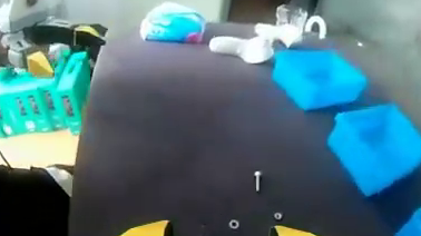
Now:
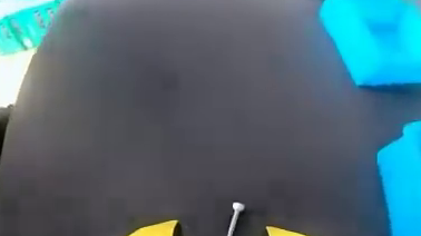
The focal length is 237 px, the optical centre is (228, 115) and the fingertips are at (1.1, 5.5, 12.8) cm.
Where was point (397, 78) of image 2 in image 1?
[332, 100]
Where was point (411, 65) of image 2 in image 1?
[339, 88]
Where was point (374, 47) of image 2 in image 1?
[311, 84]
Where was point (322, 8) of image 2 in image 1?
[273, 72]
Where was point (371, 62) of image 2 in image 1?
[310, 93]
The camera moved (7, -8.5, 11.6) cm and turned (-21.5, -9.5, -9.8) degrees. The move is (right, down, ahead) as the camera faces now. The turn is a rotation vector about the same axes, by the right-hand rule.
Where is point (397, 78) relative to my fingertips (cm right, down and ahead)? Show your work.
Match in image 1: (332, 100)
Lens distortion: too large to triangulate
Estimated depth ≈ 21.0 cm
Right of the camera ≈ 18.6 cm
Down from the camera ≈ -4.1 cm
Offset = (right, down, depth) - fingertips = (18.6, -4.1, 21.0) - (1.1, 5.5, 12.8) = (17.5, -9.6, 8.2) cm
Is that point where the fingertips would close? no
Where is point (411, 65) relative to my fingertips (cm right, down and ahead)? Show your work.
Match in image 1: (339, 88)
Lens distortion: too large to triangulate
Estimated depth ≈ 19.0 cm
Right of the camera ≈ 19.3 cm
Down from the camera ≈ -5.4 cm
Offset = (right, down, depth) - fingertips = (19.3, -5.4, 19.0) - (1.1, 5.5, 12.8) = (18.2, -10.9, 6.2) cm
Is that point where the fingertips would close? no
